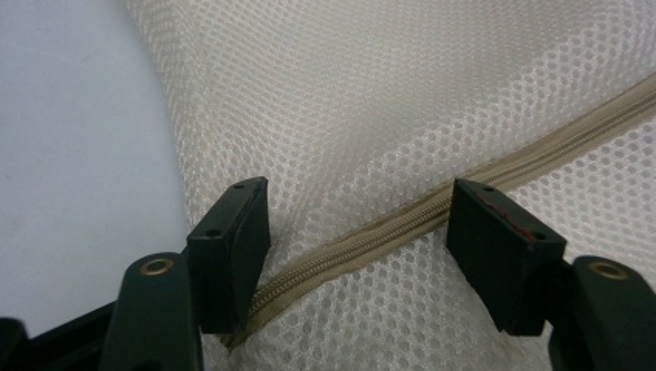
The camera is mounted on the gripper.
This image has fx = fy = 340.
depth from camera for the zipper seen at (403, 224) About 95 mm.
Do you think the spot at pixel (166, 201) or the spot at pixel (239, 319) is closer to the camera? The spot at pixel (239, 319).
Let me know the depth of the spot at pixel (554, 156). About 103 mm.
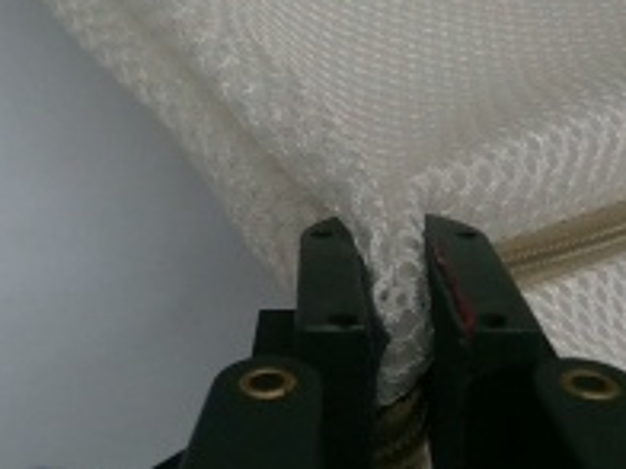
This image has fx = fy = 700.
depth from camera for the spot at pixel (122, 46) About 131 mm.
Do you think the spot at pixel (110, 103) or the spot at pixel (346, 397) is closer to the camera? The spot at pixel (346, 397).
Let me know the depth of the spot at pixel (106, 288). About 162 mm.
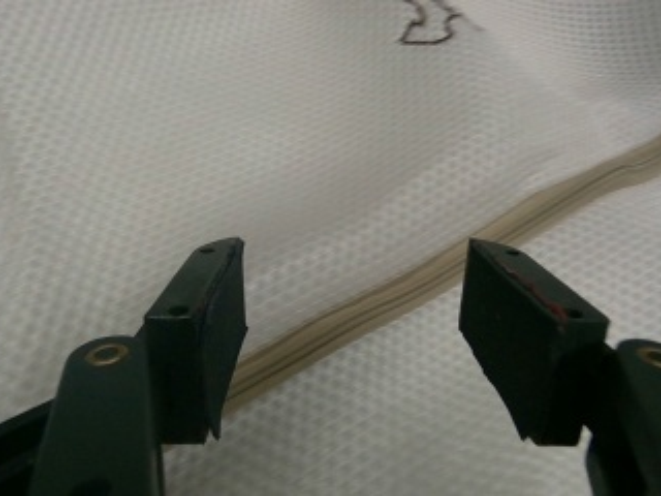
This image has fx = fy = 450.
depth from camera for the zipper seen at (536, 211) About 172 mm.
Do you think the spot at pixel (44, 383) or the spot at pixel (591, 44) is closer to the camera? The spot at pixel (44, 383).
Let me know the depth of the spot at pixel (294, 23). About 191 mm.
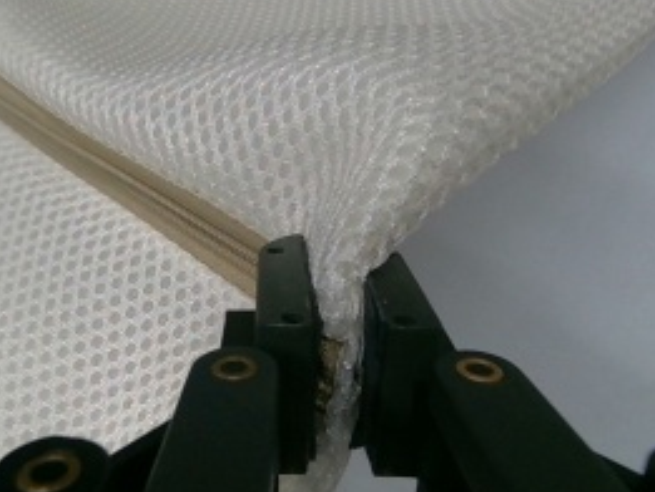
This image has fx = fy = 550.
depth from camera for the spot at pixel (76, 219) About 139 mm.
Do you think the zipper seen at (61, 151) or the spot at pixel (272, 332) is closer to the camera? The spot at pixel (272, 332).
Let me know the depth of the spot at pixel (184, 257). About 121 mm.
